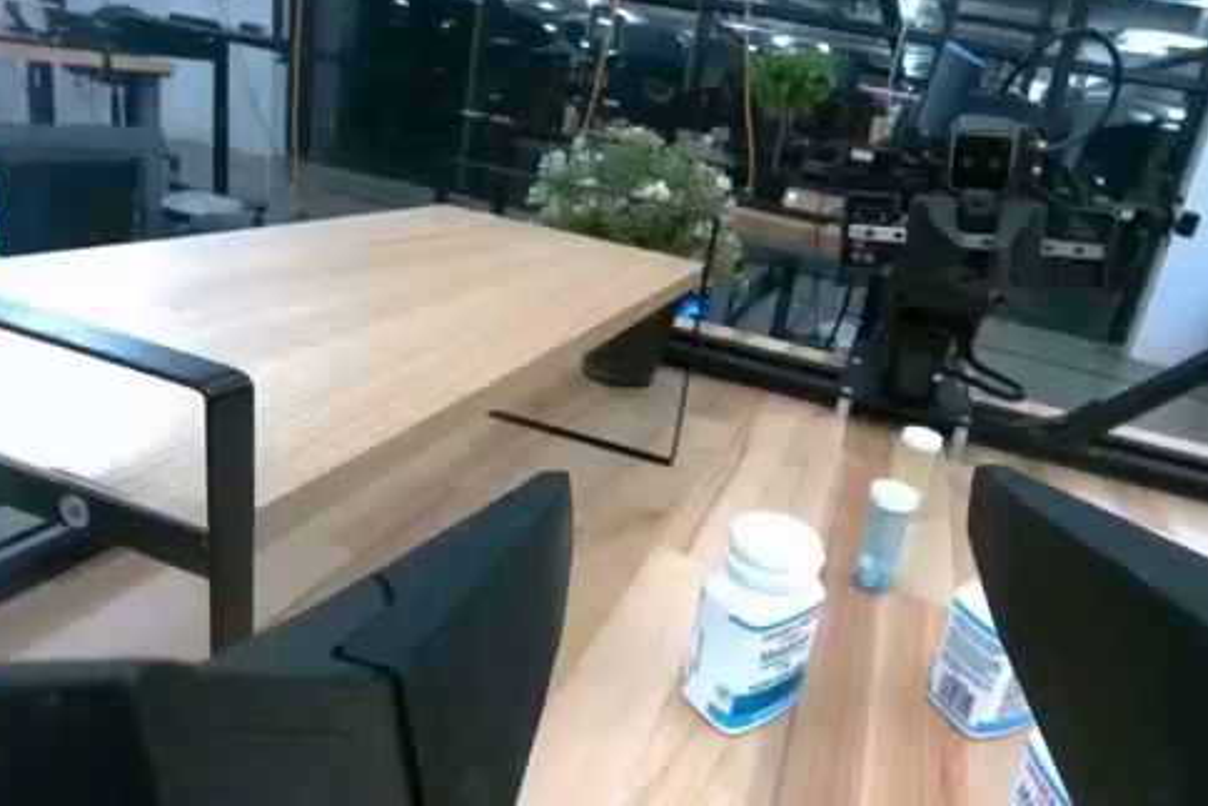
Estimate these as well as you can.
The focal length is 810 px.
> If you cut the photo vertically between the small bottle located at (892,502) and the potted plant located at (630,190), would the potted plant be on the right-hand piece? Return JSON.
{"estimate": "no"}
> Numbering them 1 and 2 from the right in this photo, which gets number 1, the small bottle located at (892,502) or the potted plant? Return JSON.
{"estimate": "the small bottle"}
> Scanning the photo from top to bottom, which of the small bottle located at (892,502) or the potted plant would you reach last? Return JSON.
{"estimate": "the small bottle"}
